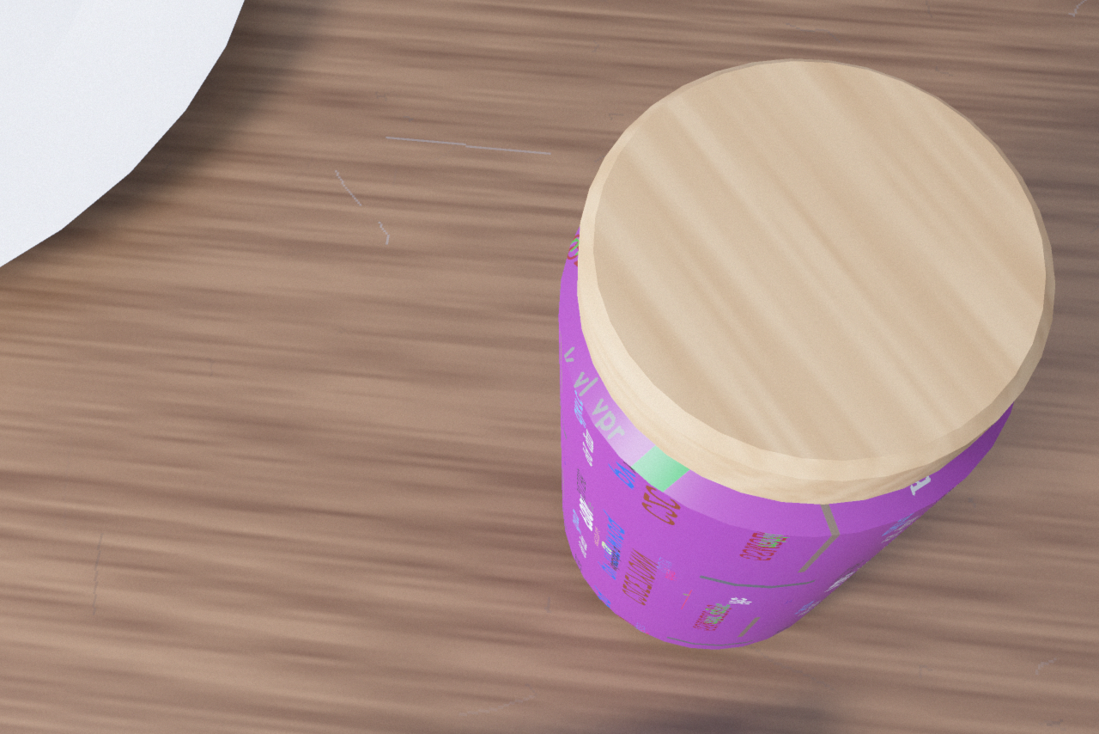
Estimate depth: the spot at (589, 224). [centimetres] Roughly is fine. Don't use digits. fifteen centimetres
Is the separation between the jar near (785, 339) and the camera under 6.6 centimetres? no
Can you tell how far the spot at (870, 549) is from the camera? [centimetres] Roughly is fine. Don't use digits. seventeen centimetres
